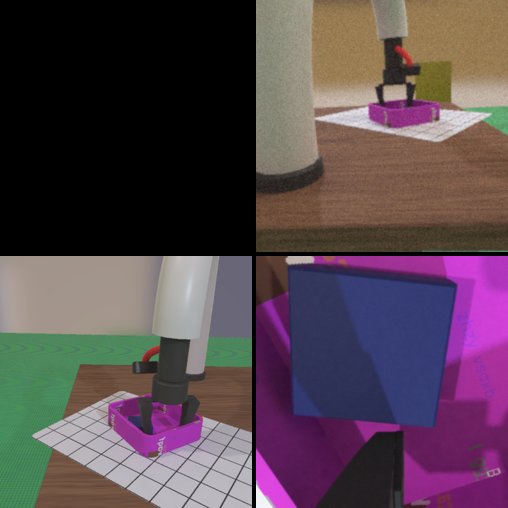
Measured from the camera, the closer of the block at x=368, y=343 and point x=502, y=365 is the block at x=368, y=343.
Measured from the camera, the closer of point x=433, y=467 and point x=422, y=262 is point x=422, y=262.
Measured from the camera, the closer of point x=448, y=507 and point x=493, y=310 is point x=493, y=310.
From the look of it, the tray at x=495, y=391 is 11.6 cm from the camera.
The depth of point x=460, y=404 is 11.9 cm.
Relative to the camera, point x=484, y=402 sits at a depth of 11.8 cm.
The tray at x=495, y=391 and the block at x=368, y=343 sit about 5.5 cm from each other.
